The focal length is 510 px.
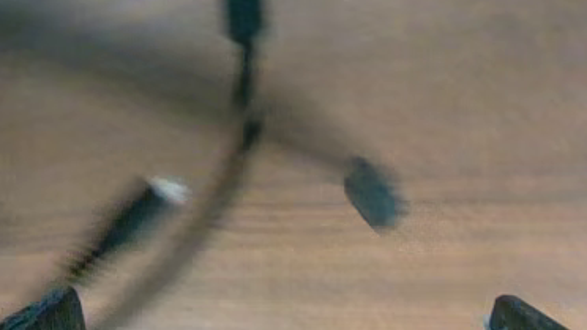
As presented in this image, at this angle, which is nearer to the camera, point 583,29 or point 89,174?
point 583,29

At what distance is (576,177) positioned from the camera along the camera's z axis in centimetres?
36.5

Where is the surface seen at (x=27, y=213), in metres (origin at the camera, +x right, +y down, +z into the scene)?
(-0.316, 0.058, 0.609)

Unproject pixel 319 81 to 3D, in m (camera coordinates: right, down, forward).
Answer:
(0.024, -0.079, 0.479)

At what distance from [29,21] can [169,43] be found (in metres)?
0.284

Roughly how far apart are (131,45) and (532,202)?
1.541 ft

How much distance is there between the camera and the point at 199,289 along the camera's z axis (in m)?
0.477

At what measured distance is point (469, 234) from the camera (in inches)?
15.23

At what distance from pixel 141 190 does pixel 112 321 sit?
0.430 feet

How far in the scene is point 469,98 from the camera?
0.413 metres

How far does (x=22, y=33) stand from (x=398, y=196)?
0.601 m

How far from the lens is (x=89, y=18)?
0.661 metres

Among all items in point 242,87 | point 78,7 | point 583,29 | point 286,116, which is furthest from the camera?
point 78,7

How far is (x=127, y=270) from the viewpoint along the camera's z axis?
0.520 meters

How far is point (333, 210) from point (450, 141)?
112mm

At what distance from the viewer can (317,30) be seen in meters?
0.496

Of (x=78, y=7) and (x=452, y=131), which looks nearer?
(x=452, y=131)

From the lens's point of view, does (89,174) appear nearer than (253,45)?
No

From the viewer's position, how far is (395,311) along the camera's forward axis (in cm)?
39.6

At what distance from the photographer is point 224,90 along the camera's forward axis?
526 mm

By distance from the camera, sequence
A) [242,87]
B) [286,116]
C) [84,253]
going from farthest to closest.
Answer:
[84,253] → [242,87] → [286,116]

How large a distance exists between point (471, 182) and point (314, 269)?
5.68 inches

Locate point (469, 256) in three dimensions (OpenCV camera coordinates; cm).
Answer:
(12.9, 6.7, 38.3)
